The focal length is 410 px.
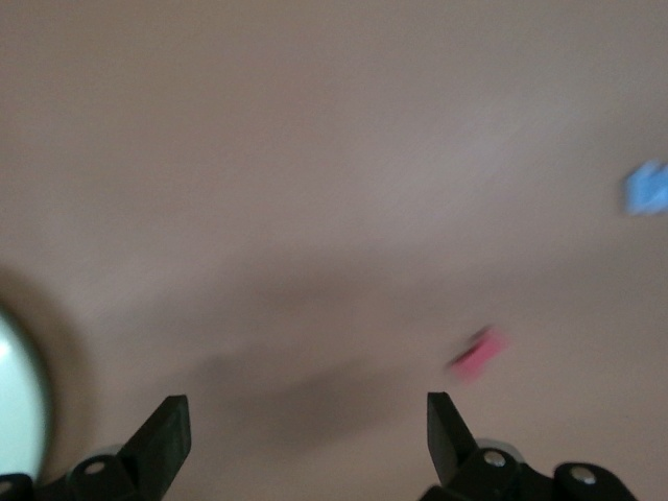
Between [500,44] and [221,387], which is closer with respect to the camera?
[500,44]

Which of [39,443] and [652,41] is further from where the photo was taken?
[39,443]

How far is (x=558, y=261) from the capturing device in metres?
0.25

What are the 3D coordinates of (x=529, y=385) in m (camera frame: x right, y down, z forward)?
(0.122, 0.084, 0.253)

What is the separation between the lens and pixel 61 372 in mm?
273

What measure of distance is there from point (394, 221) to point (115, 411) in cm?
22.8

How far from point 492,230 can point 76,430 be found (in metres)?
0.31

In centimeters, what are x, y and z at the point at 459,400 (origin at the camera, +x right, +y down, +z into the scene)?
(7.9, 9.4, 25.6)

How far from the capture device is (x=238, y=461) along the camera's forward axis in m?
0.27

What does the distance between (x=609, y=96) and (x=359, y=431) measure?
0.26m

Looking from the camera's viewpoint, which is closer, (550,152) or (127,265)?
(550,152)

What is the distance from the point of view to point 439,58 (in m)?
0.24

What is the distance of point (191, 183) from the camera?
26.0 cm

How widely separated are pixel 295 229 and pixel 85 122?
156 mm

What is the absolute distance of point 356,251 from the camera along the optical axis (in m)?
0.26

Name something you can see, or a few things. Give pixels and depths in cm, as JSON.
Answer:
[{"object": "blue letter", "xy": [647, 188], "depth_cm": 23.8}, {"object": "red letter", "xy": [477, 353], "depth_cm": 25.1}]

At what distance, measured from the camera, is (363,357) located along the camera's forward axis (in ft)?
0.85

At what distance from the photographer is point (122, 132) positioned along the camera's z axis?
261 millimetres
